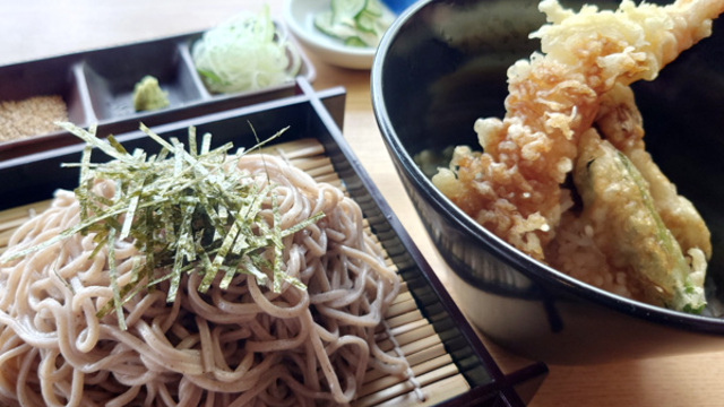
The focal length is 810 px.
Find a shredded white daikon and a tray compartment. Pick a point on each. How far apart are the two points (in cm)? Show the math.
Shredded white daikon: pixel (244, 54), depth ≈ 47.1 cm
Tray compartment: pixel (131, 70), depth ≈ 47.9 cm
Difference across the image ≈ 6.9 cm
Depth difference = 47.9 − 47.1 = 0.8 cm
Total distance = √(difference across the image² + depth difference²) = √(6.9² + 0.8²) = 6.9 cm
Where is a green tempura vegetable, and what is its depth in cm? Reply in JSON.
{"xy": [635, 227], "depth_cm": 29.6}
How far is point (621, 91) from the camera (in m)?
0.321
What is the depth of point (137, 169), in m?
0.311
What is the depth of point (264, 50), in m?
0.478
